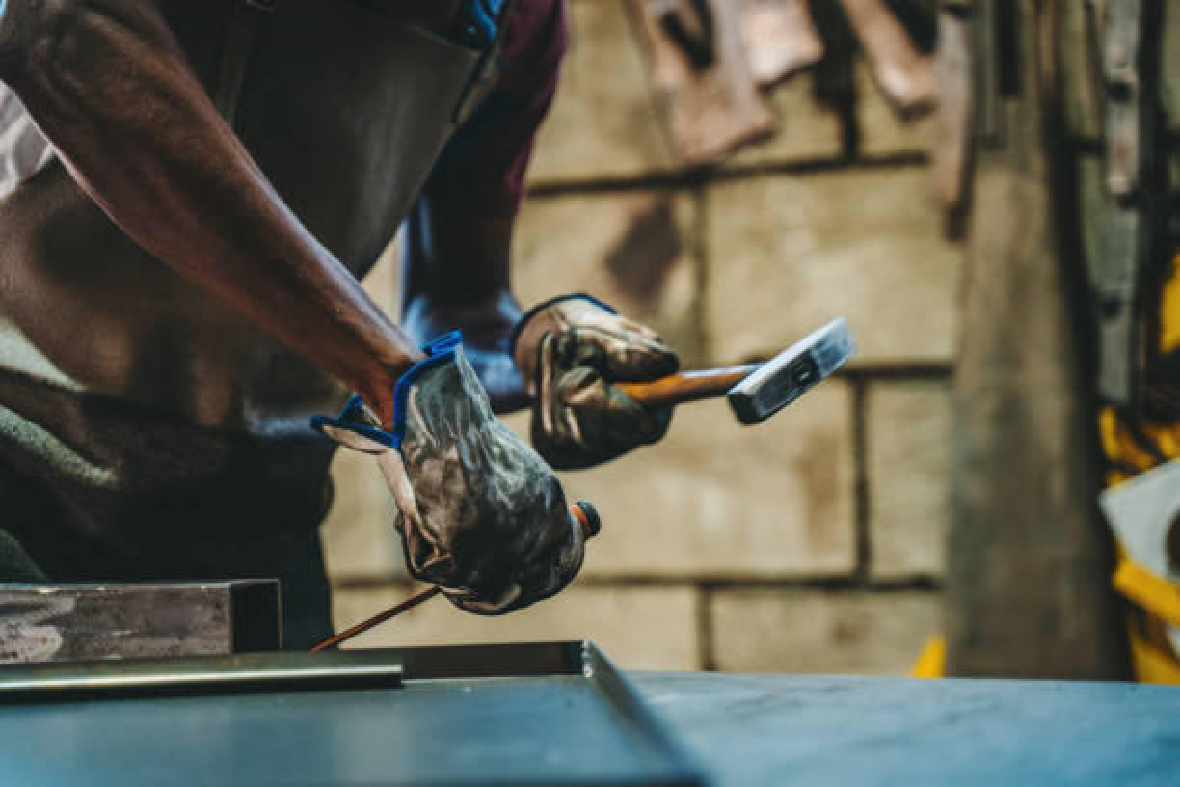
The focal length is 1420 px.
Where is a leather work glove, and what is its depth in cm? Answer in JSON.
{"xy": [465, 488], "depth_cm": 93.9}
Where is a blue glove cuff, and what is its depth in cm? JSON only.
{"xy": [400, 396], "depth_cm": 94.4}
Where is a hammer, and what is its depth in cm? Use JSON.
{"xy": [756, 377], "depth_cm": 101.8}
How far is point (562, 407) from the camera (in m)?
1.165
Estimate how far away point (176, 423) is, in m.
1.113
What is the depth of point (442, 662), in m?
0.903
